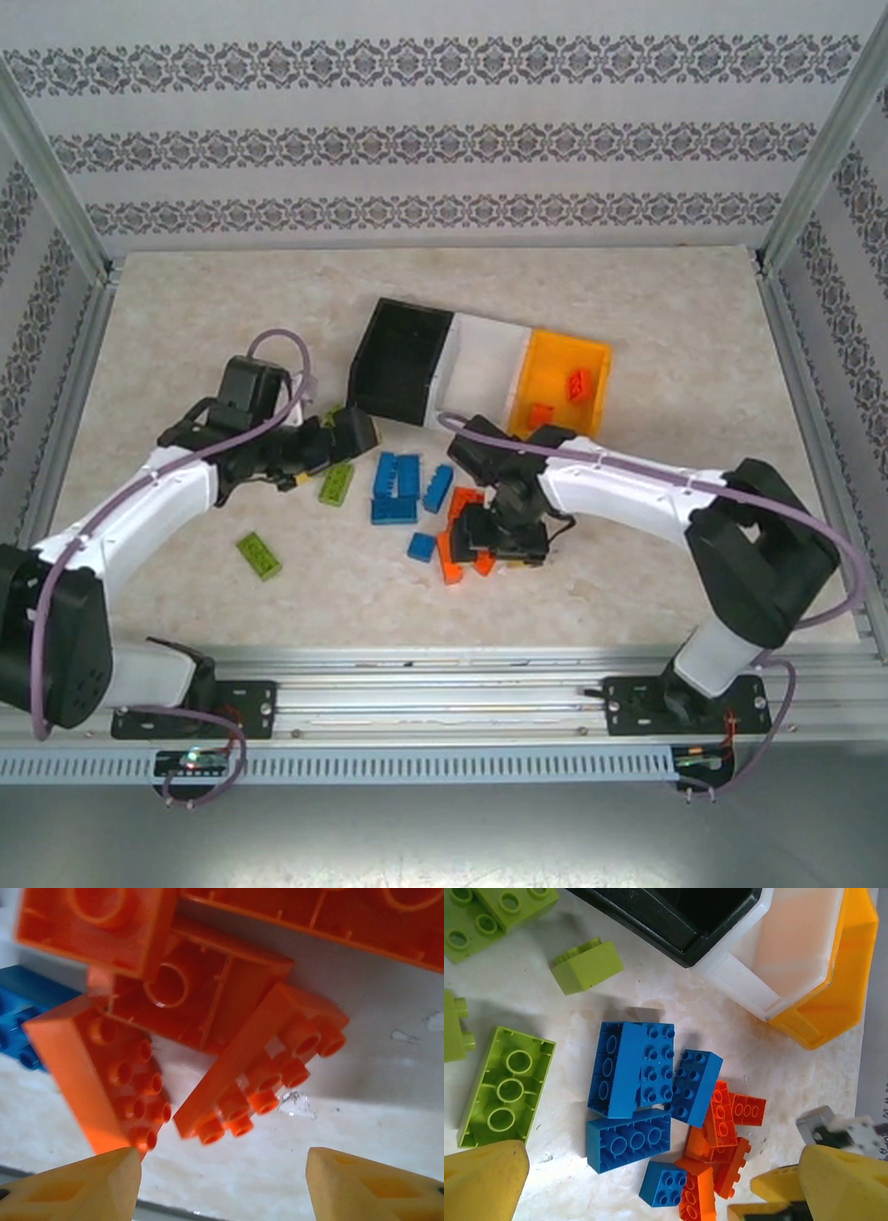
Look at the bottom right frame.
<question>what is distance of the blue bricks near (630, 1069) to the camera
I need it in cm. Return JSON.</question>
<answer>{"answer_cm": 18.2}</answer>
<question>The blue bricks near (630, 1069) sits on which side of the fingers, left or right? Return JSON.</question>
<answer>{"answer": "left"}</answer>
